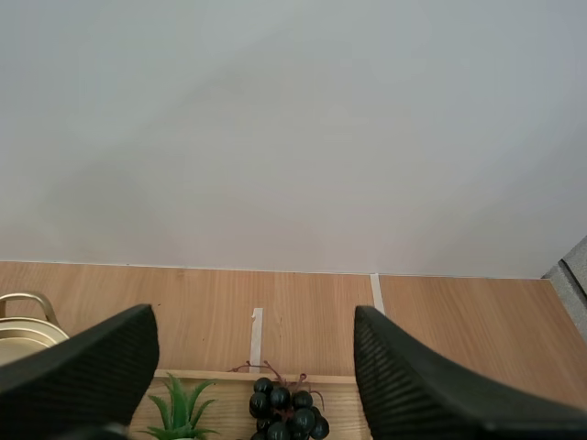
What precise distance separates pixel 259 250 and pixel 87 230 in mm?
217

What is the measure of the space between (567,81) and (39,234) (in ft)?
1.942

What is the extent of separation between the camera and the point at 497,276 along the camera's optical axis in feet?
1.721

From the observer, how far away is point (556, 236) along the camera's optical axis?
1.500 feet

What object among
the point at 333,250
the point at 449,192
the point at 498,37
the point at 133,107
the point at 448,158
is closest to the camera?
the point at 498,37

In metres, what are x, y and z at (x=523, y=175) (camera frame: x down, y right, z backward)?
(-0.052, 0.243, -0.377)

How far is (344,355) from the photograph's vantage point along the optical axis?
0.438 m

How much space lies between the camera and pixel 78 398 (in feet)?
0.245

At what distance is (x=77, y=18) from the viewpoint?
25.9cm

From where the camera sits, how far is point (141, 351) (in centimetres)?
10.3

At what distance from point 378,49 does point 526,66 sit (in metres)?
0.124

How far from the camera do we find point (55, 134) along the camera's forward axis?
1.098 ft

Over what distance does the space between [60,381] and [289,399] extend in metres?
0.322

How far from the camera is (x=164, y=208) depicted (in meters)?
0.414

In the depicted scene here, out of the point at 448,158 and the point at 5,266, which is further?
the point at 5,266

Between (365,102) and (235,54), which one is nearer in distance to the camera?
(235,54)

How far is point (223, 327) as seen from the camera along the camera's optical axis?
0.453 metres

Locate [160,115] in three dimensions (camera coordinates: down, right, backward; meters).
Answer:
(-0.098, -0.122, -0.319)

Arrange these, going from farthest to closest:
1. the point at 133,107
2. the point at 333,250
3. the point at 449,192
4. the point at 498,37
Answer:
the point at 333,250 > the point at 449,192 > the point at 133,107 > the point at 498,37

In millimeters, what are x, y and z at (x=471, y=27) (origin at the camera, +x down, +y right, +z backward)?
(-146, 132, -263)

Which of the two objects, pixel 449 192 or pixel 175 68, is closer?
pixel 175 68

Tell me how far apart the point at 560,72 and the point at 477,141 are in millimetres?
81

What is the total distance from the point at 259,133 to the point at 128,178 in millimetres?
155
